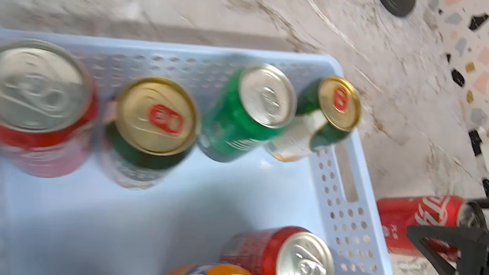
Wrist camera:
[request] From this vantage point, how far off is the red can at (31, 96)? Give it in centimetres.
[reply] The red can at (31, 96) sits about 18cm away.
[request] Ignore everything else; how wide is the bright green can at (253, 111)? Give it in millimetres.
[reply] Something like 55mm.
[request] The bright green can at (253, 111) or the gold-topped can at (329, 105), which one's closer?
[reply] Should be the bright green can.
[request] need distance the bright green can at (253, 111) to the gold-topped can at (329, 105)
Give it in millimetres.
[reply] About 84mm, straight-line.
